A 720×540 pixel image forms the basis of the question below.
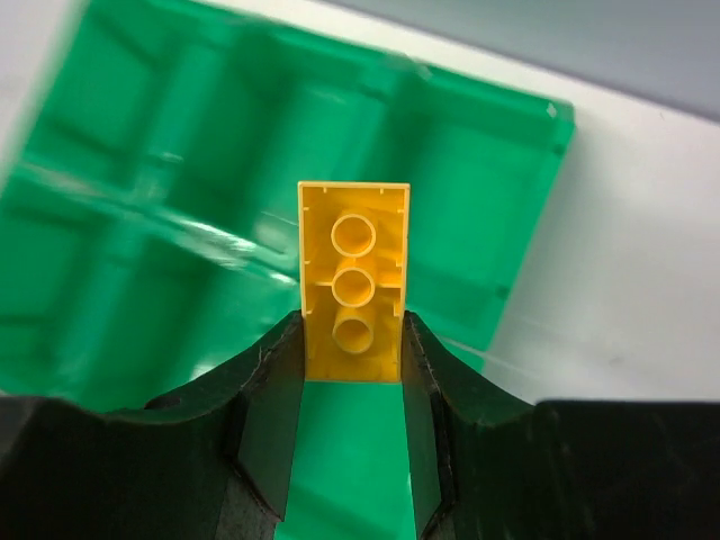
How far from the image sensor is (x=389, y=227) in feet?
0.422

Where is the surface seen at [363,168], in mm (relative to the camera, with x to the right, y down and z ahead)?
(-3, -62, 276)

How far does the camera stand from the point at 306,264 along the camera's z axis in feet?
0.426

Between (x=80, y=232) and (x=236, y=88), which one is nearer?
(x=236, y=88)

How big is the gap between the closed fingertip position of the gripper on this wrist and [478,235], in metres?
0.204

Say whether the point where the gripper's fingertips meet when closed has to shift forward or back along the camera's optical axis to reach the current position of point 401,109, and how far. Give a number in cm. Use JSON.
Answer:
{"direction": "forward", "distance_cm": 15.4}

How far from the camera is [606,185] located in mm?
321

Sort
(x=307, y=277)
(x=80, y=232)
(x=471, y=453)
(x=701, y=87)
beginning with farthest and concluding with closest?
1. (x=80, y=232)
2. (x=701, y=87)
3. (x=307, y=277)
4. (x=471, y=453)

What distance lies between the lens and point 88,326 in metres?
0.290

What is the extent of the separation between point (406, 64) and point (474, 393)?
0.897 feet

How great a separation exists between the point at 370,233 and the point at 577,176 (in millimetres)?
257

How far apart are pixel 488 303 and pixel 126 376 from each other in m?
0.265

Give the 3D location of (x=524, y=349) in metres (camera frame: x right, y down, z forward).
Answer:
(0.112, 0.058, 0.316)

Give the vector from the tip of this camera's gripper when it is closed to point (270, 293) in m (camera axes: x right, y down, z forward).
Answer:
(-0.073, 0.001, 0.203)

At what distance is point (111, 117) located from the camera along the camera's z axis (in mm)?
375

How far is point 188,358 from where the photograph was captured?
358 millimetres

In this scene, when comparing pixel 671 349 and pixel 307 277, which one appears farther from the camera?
pixel 671 349

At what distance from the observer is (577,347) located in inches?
12.23

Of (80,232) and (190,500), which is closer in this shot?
(190,500)

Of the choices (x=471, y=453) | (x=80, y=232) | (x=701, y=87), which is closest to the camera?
(x=471, y=453)

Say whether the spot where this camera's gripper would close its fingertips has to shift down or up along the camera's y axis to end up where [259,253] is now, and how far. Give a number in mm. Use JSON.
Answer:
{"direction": "up", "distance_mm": 27}

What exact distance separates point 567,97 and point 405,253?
0.279 m

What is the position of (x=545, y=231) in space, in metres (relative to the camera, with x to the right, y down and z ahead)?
(0.129, -0.027, 0.324)

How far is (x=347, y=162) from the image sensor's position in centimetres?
27.4

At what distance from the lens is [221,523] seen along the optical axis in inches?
2.80

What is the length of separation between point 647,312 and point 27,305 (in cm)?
48.3
